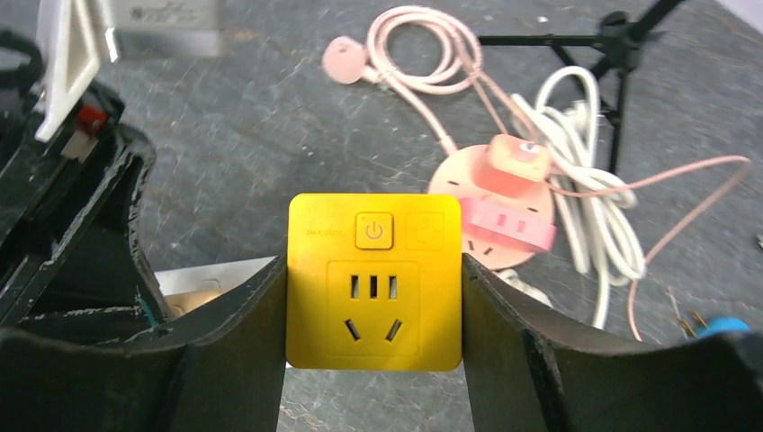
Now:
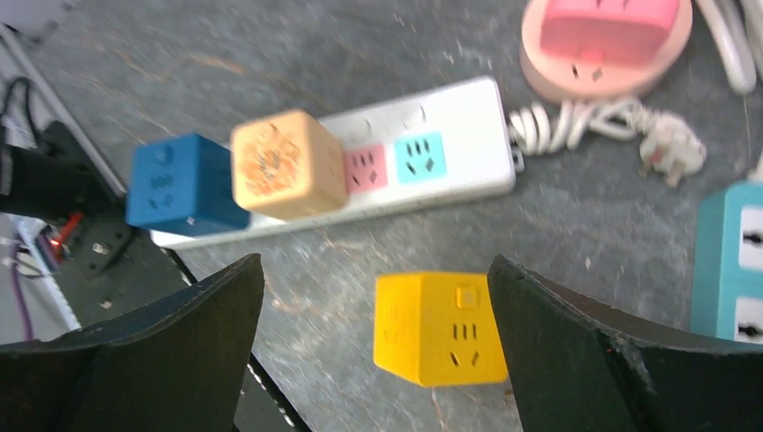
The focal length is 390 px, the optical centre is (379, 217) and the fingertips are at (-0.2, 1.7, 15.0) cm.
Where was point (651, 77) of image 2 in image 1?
[526, 259]
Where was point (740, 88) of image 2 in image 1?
[581, 271]
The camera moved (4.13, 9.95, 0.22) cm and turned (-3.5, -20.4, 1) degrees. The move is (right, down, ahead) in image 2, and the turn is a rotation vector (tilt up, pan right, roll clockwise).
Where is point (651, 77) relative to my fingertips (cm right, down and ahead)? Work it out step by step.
In image 1: (526, 259)
Lens distortion: small
Without the rotation = (526, 259) rotated by (3.5, 20.4, -1) degrees = (718, 237)
Parallax in y = 237 - 77 = 160 px
Pixels from centre = 237 - 217 = 20 px
Depth = (focal length * move down - pixels from centre * move ahead) / parallax = (390 * 9.95 - 20 * 0.22) / 160 = (3880.5 - 4.4) / 160 = 3876.1 / 160 = 24.2 cm
Right of the camera ≈ 17.1 cm
Down from the camera ≈ -8.8 cm
From the fingertips = (right, down, depth) - fingertips = (17.1, -8.8, 24.2) - (-0.2, 1.7, 15.0) = (17.3, -10.5, 9.2) cm
Would the fingertips close on that exact spot? no
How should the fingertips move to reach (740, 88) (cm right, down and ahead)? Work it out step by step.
In image 1: (581, 271)
Lens distortion: small
Without the rotation = (581, 271) rotated by (3.5, 20.4, -1) degrees = (807, 254)
Parallax in y = 254 - 88 = 166 px
Pixels from centre = 254 - 217 = 37 px
Depth = (focal length * move down - pixels from centre * move ahead) / parallax = (390 * 9.95 - 37 * 0.22) / 166 = (3880.5 - 8.14) / 166 = 3872.36 / 166 = 23.3 cm
Right of the camera ≈ 21.7 cm
Down from the camera ≈ -7.8 cm
From the fingertips = (right, down, depth) - fingertips = (21.7, -7.8, 23.3) - (-0.2, 1.7, 15.0) = (21.9, -9.5, 8.3) cm
Would the fingertips close on that exact spot? no
